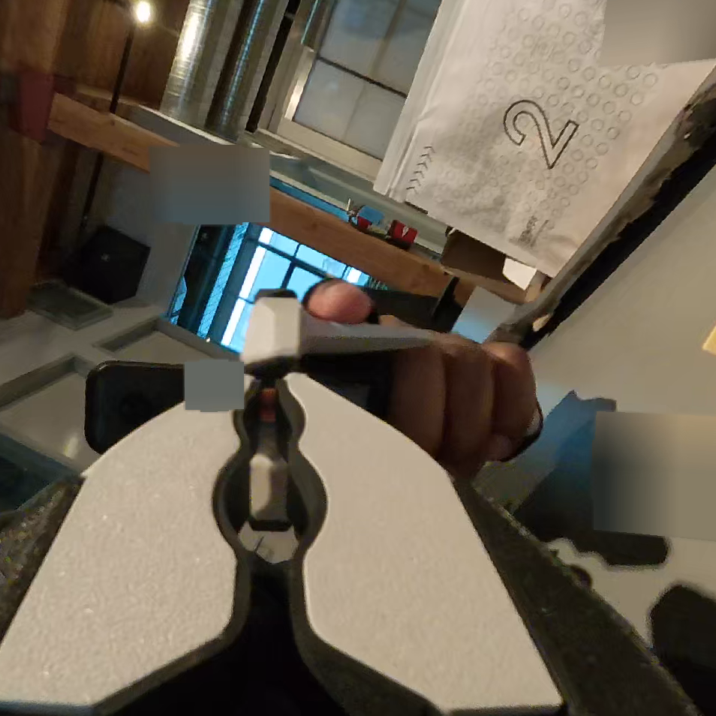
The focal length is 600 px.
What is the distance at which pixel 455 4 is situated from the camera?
366 millimetres

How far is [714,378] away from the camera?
0.684ft

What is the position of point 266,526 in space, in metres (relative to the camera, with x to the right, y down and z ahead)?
(-0.032, 0.058, 0.195)

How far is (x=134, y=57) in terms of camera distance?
4.680 meters

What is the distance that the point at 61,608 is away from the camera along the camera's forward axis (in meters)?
0.066

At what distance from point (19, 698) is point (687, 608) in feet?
0.527

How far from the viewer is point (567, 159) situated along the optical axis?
1.230ft

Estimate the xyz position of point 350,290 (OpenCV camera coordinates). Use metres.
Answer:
(-0.005, -0.022, 0.223)

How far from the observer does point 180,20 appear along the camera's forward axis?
5112mm

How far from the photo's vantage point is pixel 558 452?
0.963 feet

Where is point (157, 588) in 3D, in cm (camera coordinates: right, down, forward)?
(-2.6, 2.9, 7.1)

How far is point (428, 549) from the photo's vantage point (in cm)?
8.3

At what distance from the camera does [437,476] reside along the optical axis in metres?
0.098
